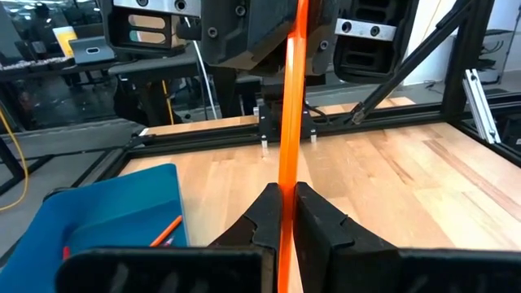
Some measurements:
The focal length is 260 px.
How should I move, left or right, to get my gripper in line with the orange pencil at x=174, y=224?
Looks like left.
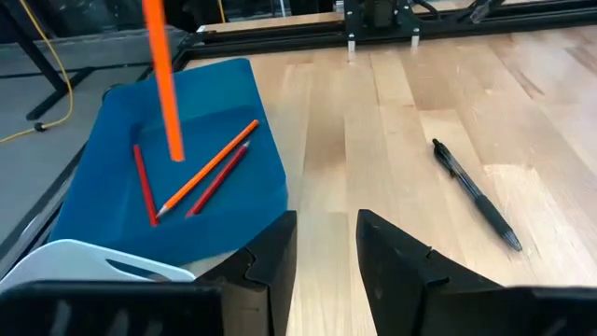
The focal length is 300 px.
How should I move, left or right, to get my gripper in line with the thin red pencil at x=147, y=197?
Looks like left.
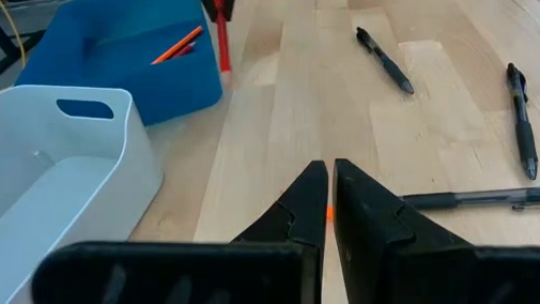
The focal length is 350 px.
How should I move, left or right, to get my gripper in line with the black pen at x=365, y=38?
Looks like right.
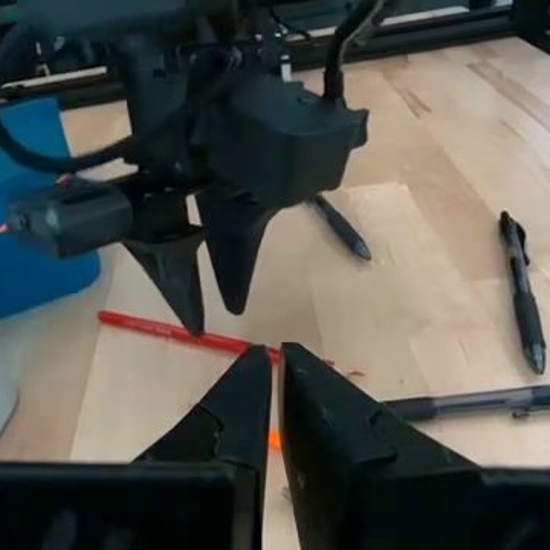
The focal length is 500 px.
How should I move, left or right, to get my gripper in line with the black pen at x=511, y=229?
Looks like right.
